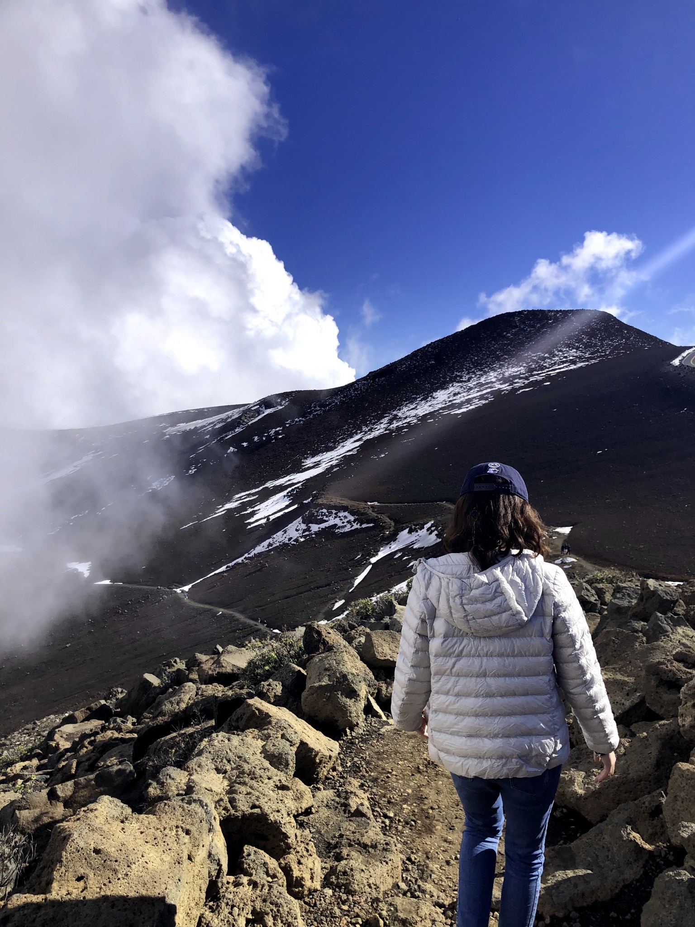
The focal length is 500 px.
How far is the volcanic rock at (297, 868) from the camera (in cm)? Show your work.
Opposite edges: (297, 829), (316, 890)
Physical span ≈ 31.3 cm
Apparent span = √((316 − 297)² + (890 − 829)²) = 64 px
Depth = focal length × physical span ÷ apparent span = 500 × 31.3 ÷ 64 = 244.5 cm
